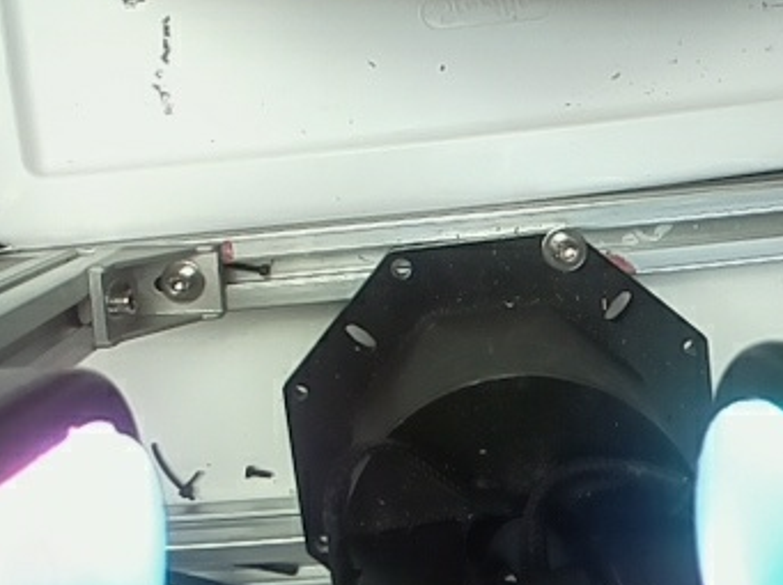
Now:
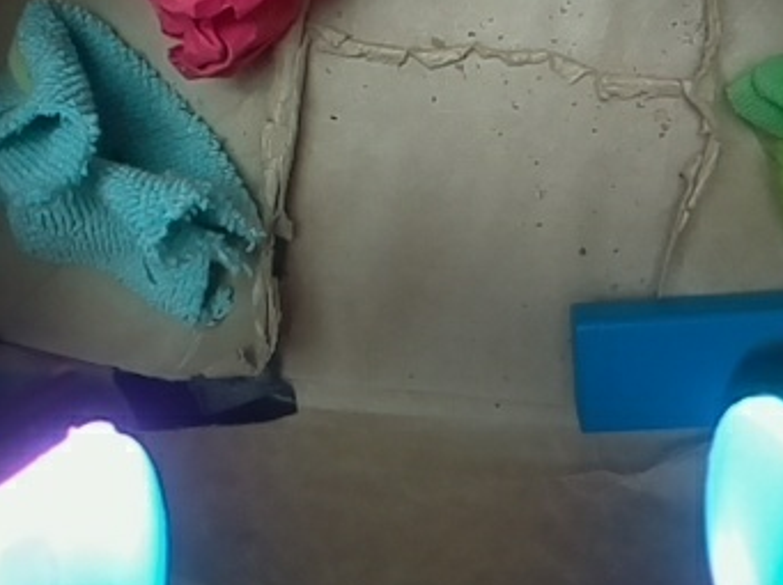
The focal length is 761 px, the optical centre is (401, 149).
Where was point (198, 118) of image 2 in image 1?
out of view
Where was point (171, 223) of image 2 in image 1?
out of view
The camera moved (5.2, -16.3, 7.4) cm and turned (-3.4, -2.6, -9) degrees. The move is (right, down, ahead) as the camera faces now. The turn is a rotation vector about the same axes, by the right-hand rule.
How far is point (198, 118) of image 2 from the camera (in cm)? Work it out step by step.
In image 1: out of view, so can't triangulate
Depth by eye ≈ 20.8 cm
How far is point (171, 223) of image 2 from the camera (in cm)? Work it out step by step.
In image 1: out of view, so can't triangulate
Depth by eye ≈ 16.1 cm
